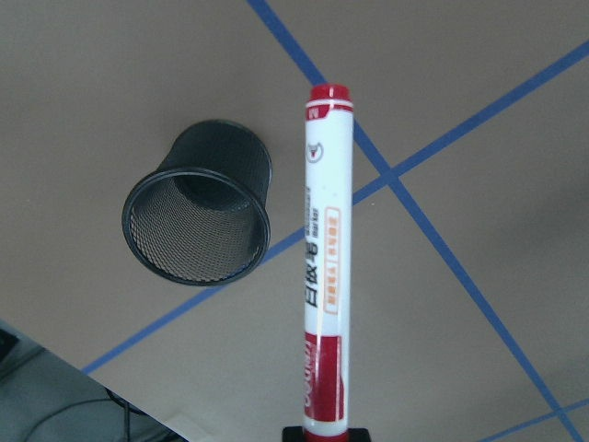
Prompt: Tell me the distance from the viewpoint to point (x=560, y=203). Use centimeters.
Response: 36.8

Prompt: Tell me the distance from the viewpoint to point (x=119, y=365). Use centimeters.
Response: 49.6

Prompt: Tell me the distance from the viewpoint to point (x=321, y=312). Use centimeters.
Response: 12.4

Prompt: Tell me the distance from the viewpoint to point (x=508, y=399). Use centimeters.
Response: 51.5

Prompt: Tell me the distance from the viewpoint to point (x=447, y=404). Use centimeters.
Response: 52.3

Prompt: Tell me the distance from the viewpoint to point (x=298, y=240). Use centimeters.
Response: 39.5

